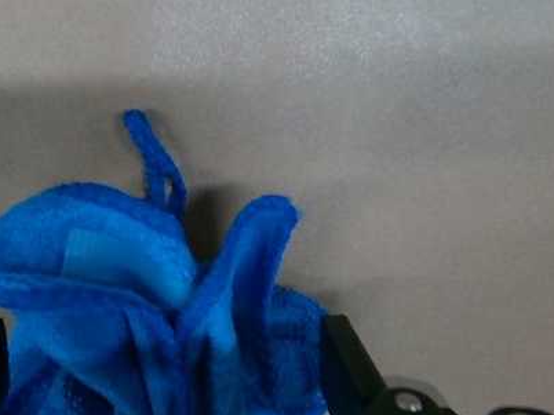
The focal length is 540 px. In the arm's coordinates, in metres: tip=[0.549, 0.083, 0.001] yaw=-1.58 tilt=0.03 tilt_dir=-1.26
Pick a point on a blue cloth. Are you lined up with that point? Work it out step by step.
Blue cloth: pixel (150, 355)
Spot straight below the gripper: (163, 327)
Offset right in the picture ≈ -0.002 m
Offset up in the picture ≈ 0.012 m, ignoring height (the point only appears below the landing spot because of the viewpoint)
Picture right, in the arm's axes = (cos(yaw), sin(yaw)) = (cos(-1.58), sin(-1.58)) = (-0.009, -1.000)
Picture up, in the arm's axes = (-sin(yaw), cos(yaw)) = (1.000, -0.009)
Move = offset right × picture right + offset up × picture up = -0.002 × (-0.009, -1.000) + 0.012 × (1.000, -0.009) = (0.012, 0.002) m
Target = tip + move = (0.549, 0.083) + (0.012, 0.002) = (0.561, 0.085) m
Length of the move = √(0.012² + 0.002²) = 0.012 m
Lined up (within 0.02 m)? 0.012 < 0.02, so yes
